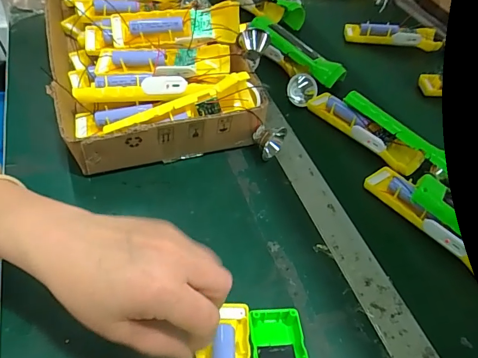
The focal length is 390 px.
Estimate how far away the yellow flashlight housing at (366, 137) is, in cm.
50.7
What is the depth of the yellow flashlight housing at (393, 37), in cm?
68.3
